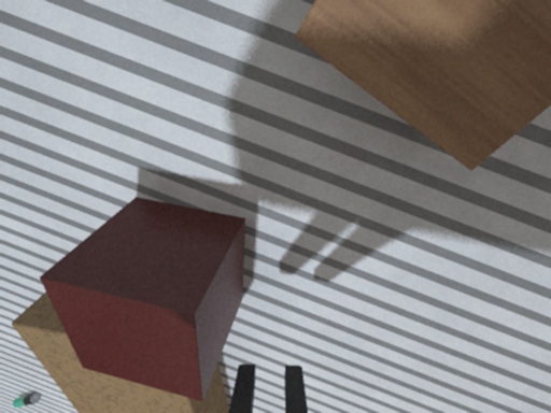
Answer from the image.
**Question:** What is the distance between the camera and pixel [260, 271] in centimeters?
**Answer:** 16.6

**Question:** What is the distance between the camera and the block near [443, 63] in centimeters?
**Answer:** 7.2

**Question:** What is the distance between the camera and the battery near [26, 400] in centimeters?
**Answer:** 33.1

